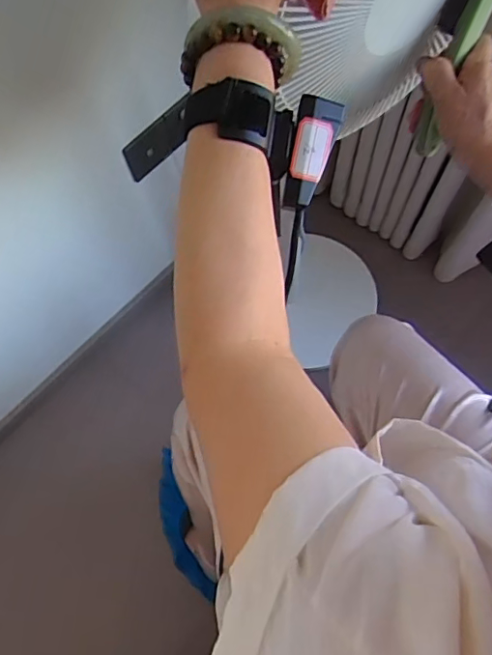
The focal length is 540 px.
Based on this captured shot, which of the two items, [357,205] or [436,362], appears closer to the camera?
[436,362]

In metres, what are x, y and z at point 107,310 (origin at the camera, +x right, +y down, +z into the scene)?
(-0.291, -0.036, 1.131)

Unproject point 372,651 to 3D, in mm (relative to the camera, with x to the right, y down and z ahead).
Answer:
(34, 86, 147)

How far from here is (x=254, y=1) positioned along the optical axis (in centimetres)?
31.1

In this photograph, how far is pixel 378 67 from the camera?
0.49 metres

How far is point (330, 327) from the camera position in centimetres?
118.8

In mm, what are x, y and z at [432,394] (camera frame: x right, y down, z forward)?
(214, 77, 631)

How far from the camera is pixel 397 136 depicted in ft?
3.34

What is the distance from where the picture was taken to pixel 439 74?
49.1cm

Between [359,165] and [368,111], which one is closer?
[368,111]

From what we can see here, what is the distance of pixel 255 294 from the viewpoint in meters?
0.30

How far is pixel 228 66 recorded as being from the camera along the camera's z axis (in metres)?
0.32

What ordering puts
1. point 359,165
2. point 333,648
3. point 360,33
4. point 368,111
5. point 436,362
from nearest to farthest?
point 333,648 < point 360,33 < point 368,111 < point 436,362 < point 359,165

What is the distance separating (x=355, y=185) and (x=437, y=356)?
2.132 ft

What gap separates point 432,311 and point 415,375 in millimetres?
608

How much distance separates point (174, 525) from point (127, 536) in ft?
1.21

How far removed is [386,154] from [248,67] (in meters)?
0.81

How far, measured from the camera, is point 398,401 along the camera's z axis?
647mm

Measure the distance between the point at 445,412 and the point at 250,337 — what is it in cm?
40.0

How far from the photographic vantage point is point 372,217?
4.083ft

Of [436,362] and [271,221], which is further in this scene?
[436,362]

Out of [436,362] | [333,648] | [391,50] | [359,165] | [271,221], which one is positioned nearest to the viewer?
[333,648]

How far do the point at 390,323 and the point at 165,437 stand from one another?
710mm
